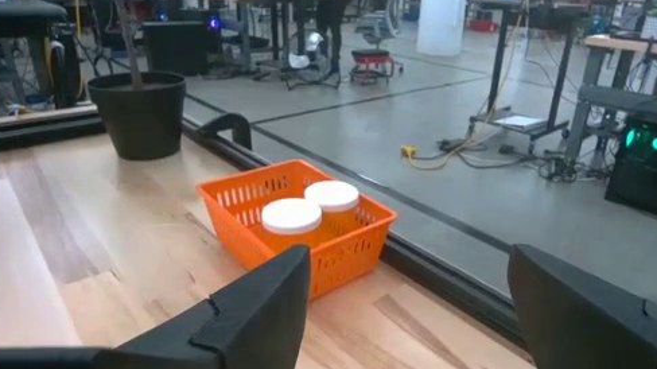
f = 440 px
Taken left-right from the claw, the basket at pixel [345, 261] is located 3 cm to the left.
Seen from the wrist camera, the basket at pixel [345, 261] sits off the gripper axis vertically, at 12 cm down.
